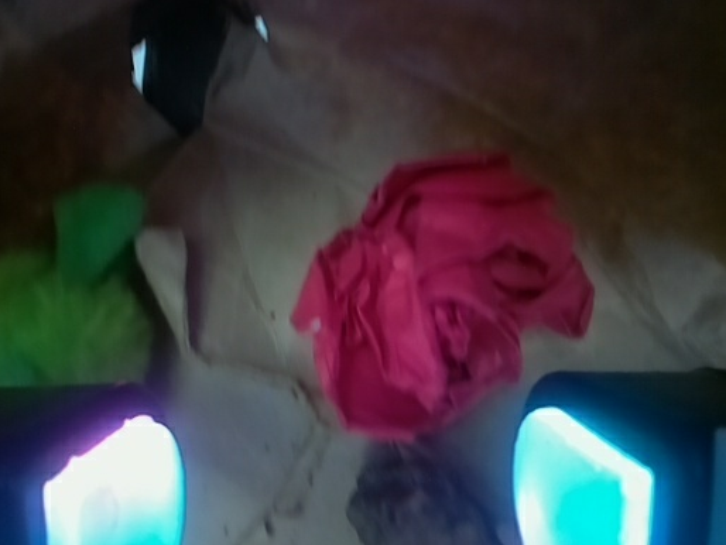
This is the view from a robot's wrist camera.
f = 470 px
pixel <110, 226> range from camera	89 millimeters.
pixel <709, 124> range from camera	80 millimeters.
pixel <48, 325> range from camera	78 millimeters.
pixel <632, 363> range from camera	120 millimeters.
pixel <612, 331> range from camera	122 millimeters.
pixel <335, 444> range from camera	116 millimeters.
